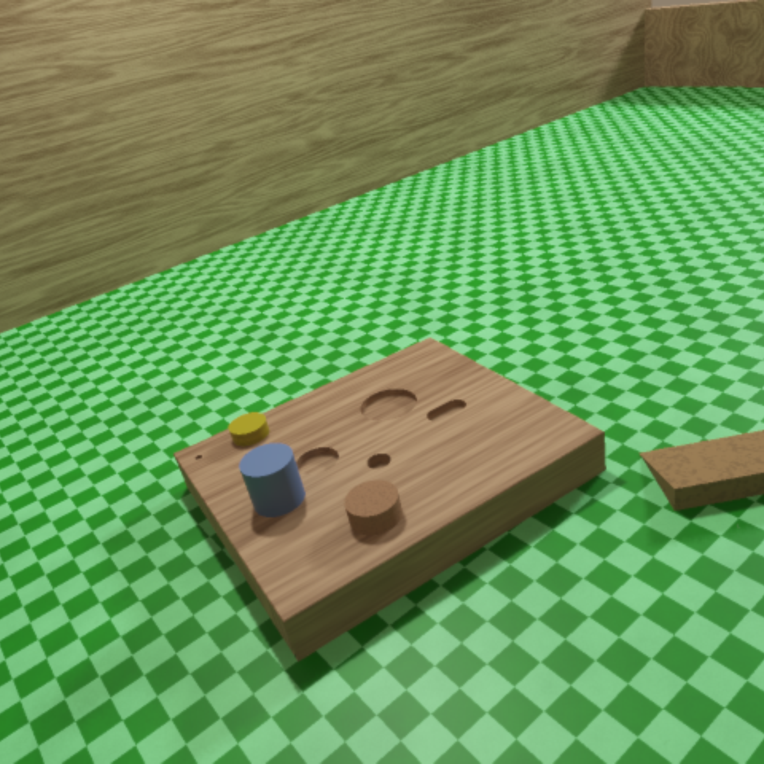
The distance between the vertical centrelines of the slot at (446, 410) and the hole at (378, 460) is 2.2in.
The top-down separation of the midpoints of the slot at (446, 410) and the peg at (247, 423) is 4.7in.
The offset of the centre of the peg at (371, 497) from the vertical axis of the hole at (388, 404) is 4.0in.
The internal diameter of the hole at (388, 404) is 1.4in.
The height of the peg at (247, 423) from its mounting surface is 0.3in.
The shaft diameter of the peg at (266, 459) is 1.1in.
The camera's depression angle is 30 degrees.
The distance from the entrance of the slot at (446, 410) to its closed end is 0.2in.
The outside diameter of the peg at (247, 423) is 0.9in.
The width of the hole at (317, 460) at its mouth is 1.0in.
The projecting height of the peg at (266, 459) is 1.0in.
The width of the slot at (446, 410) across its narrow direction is 0.5in.
